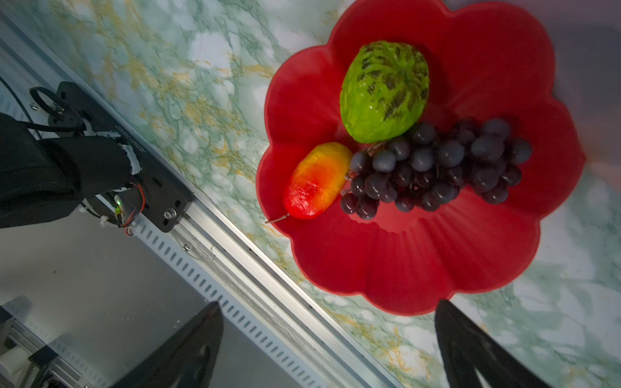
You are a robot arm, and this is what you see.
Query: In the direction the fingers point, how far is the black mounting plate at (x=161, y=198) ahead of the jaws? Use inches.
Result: ~7.0 in
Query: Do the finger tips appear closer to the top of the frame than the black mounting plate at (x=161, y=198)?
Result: no
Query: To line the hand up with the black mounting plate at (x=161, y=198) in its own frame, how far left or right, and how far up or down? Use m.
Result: 0.208 m left and 0.043 m down
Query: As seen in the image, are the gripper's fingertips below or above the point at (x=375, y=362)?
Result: above
